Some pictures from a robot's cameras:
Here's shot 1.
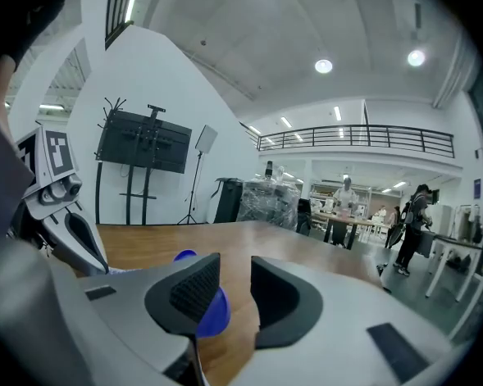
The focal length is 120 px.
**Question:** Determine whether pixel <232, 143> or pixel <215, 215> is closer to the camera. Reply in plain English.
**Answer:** Of pixel <232, 143> and pixel <215, 215>, nearest the camera position is pixel <215, 215>.

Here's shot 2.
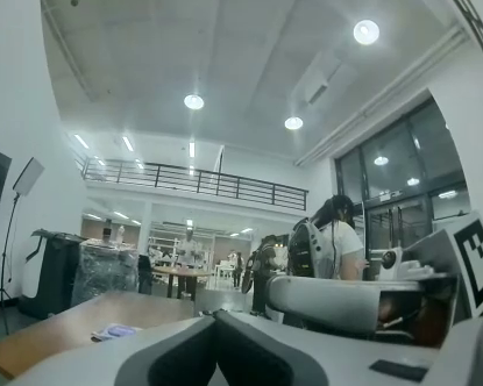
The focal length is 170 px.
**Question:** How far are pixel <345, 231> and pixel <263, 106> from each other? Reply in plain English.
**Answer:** Measured in 3D, the distance from pixel <345, 231> to pixel <263, 106> is 5.59 m.

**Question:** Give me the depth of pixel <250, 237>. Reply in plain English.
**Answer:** The distance between the lens and pixel <250, 237> is 6.55 m.

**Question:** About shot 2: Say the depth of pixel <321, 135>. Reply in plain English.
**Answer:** The picture puts pixel <321, 135> at a depth of 6.28 m.

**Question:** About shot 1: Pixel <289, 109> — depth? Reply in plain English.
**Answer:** The range from the camera to pixel <289, 109> is 4.84 m.

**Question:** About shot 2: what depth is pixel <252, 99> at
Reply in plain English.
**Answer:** Pixel <252, 99> has a depth from the camera of 5.48 m.

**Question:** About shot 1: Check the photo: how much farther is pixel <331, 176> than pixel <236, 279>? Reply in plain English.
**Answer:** The extra depth of pixel <331, 176> over pixel <236, 279> is 4.60 m.

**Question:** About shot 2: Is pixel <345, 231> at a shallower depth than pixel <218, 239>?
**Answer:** yes

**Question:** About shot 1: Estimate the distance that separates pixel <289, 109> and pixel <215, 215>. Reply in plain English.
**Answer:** The direct distance between pixel <289, 109> and pixel <215, 215> works out to 5.64 m.

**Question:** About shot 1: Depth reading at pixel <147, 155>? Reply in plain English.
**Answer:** Along the camera's viewing axis, pixel <147, 155> is 1.29 m out.

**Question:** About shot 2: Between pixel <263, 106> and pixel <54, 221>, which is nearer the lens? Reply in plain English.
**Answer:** Comparing how far pixel <54, 221> and pixel <263, 106> are from the camera, the nearer is pixel <54, 221>.

